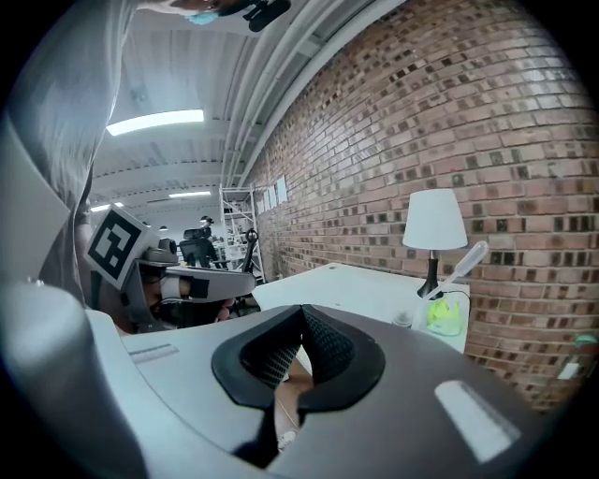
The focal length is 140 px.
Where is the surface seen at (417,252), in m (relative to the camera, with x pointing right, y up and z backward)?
(0.527, -0.075, -0.535)

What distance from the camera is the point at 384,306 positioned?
0.398 meters

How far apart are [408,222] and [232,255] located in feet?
9.205

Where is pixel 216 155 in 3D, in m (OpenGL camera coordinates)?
(-2.135, 2.001, -2.934)

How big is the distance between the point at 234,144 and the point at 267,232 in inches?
67.79

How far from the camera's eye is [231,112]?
1.712 m

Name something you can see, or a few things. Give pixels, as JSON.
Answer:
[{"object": "lamp", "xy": [436, 220]}]

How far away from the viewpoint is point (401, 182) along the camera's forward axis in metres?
0.559

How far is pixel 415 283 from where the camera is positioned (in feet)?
1.597

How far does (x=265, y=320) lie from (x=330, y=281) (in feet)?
2.163

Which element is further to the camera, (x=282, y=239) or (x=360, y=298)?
(x=282, y=239)

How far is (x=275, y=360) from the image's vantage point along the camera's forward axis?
6.9cm

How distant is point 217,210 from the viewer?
4.325m

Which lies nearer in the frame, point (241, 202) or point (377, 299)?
point (377, 299)

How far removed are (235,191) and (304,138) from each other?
187.6 centimetres

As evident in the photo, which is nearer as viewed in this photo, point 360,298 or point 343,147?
point 360,298

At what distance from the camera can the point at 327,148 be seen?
0.915m

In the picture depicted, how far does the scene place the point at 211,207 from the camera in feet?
13.973
